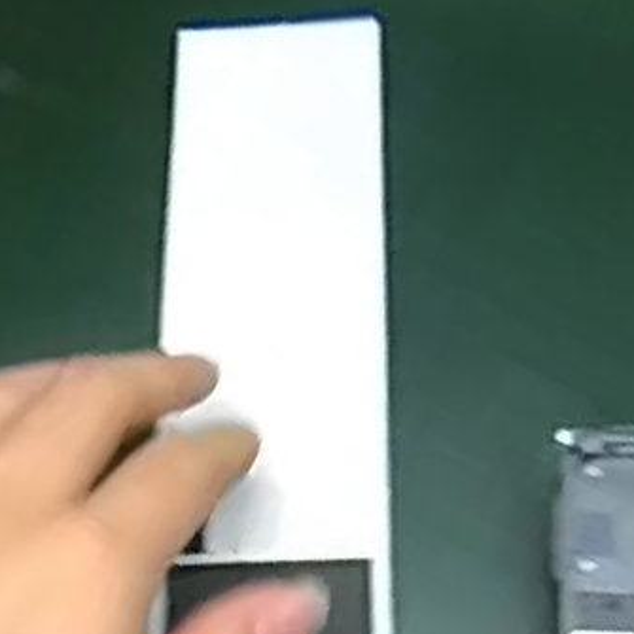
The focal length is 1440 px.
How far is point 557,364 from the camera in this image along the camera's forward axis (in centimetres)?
36.4

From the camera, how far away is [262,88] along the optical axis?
0.413 m

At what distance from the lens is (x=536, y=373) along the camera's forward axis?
36.3 cm

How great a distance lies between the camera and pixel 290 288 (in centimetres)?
37.8

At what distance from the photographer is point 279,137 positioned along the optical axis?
404mm

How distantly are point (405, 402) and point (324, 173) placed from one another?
0.241 feet

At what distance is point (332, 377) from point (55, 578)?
0.125m

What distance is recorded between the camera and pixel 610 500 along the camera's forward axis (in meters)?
0.311

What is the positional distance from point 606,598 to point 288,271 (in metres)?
0.127

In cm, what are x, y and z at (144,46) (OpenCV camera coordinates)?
(-4.8, -7.6, 41.8)

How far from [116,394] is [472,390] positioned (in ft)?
0.326

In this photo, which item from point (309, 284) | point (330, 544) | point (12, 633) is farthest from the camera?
point (309, 284)

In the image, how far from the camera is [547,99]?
41.2cm

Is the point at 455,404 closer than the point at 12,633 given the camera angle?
No

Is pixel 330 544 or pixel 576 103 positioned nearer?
pixel 330 544

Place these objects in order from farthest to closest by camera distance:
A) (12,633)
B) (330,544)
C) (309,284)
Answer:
(309,284) > (330,544) > (12,633)

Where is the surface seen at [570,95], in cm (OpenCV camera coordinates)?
(7.2, -6.2, 41.3)

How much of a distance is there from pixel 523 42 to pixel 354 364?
11.8 cm

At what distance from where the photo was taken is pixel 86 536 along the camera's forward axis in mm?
260

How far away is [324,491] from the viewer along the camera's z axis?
34.8 cm

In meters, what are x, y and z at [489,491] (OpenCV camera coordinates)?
(0.042, 0.042, 0.346)

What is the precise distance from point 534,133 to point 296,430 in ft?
0.374
